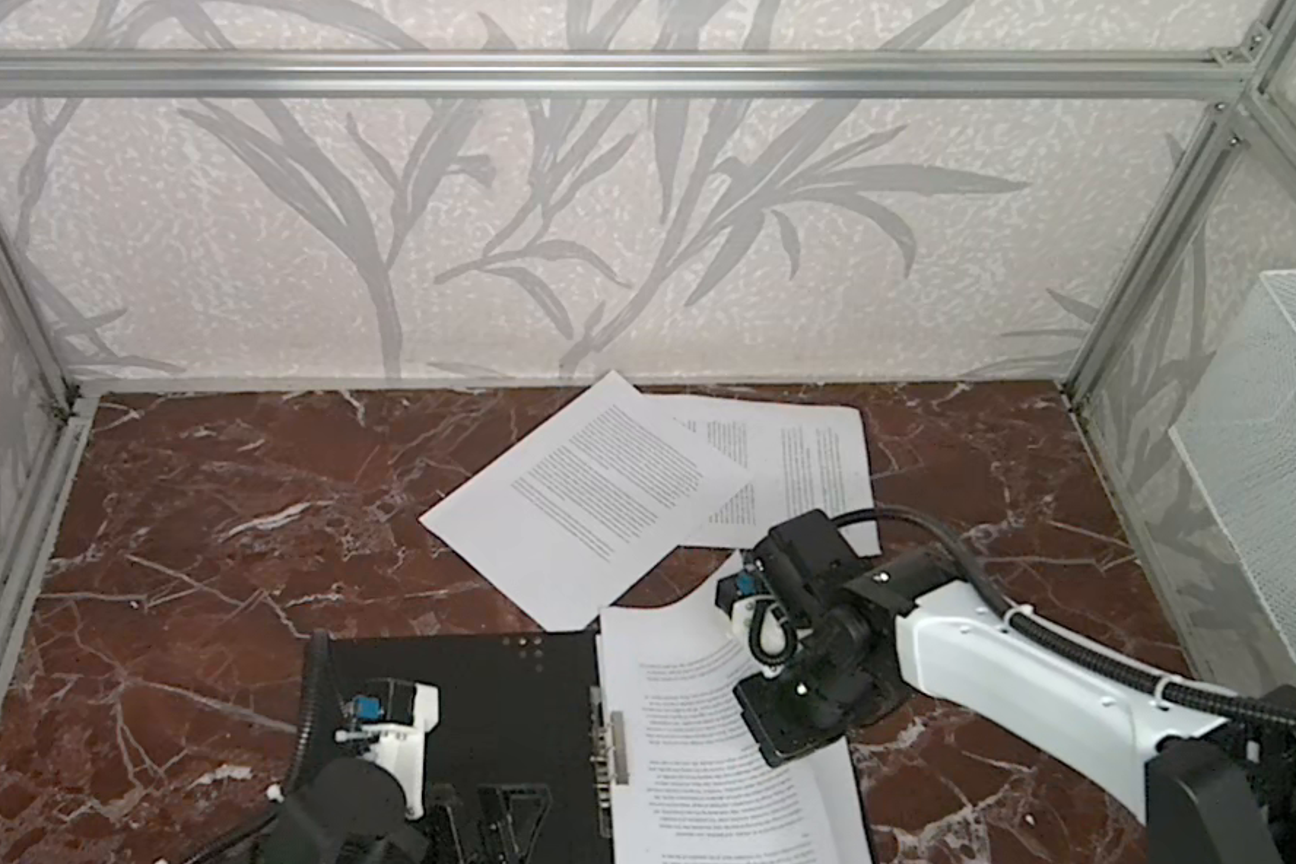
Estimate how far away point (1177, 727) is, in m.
0.499
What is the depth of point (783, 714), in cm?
81.1
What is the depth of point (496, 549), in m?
1.091
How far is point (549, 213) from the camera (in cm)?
110.7
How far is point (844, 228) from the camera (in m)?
1.127
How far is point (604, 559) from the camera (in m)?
1.088
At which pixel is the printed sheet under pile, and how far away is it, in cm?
(584, 511), 112.4 cm
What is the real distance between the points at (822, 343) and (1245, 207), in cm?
42.2
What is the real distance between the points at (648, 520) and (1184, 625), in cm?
55.5
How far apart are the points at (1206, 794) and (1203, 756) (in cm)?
2.5
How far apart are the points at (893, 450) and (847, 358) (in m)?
0.140
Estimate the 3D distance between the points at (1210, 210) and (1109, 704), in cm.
76.2
